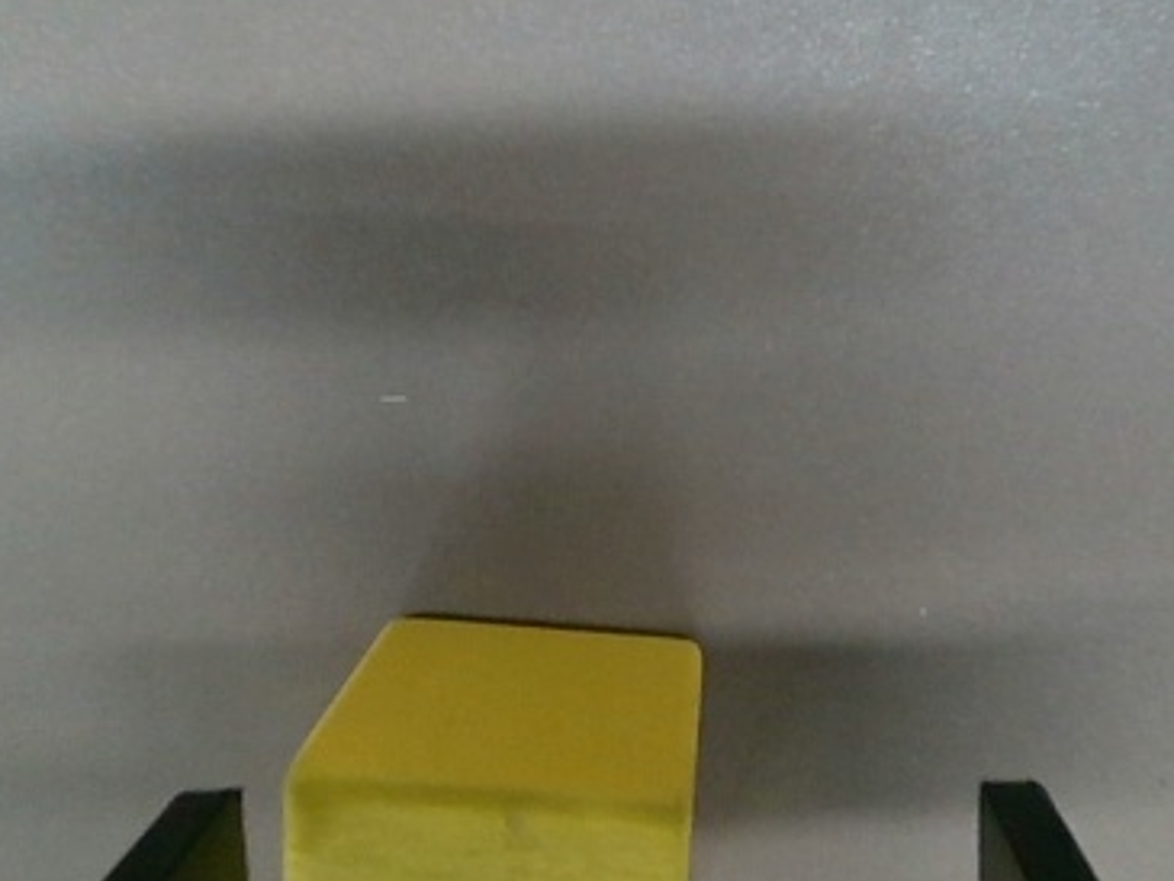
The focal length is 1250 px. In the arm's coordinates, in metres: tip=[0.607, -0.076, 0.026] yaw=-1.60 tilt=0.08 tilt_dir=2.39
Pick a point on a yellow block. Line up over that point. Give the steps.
Yellow block: pixel (503, 869)
Spot straight below the gripper: (614, 808)
Offset right in the image ≈ -0.012 m
Offset up in the image ≈ 0.002 m
Image right, in the arm's axes = (cos(yaw), sin(yaw)) = (cos(-1.60), sin(-1.60)) = (-0.029, -1.000)
Image up, in the arm's axes = (-sin(yaw), cos(yaw)) = (1.000, -0.029)
Move = offset right · image right + offset up · image up = -0.012 · (-0.029, -1.000) + 0.002 · (1.000, -0.029) = (0.002, 0.012) m
Goal = tip + move = (0.607, -0.076) + (0.002, 0.012) = (0.609, -0.064) m
Length of the move = √(0.002² + 0.012²) = 0.012 m
Lined up to begin with (within 0.02 m)? 0.012 < 0.02, so yes
